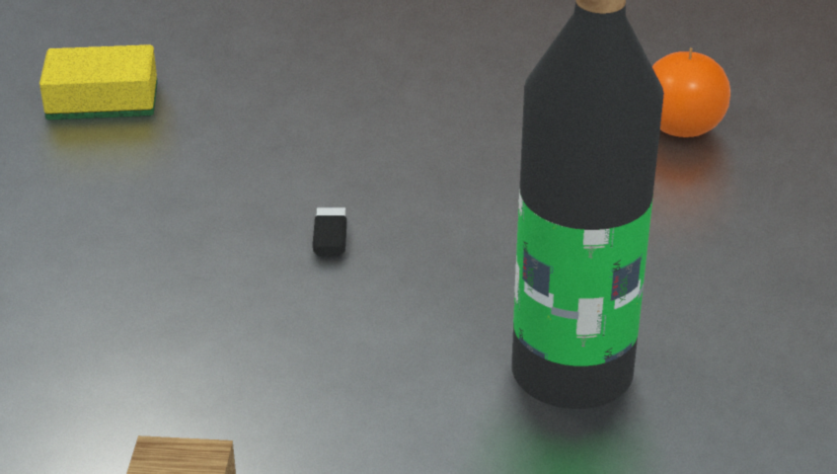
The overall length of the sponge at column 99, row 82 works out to 0.3 feet.
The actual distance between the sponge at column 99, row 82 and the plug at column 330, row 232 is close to 0.9 feet.
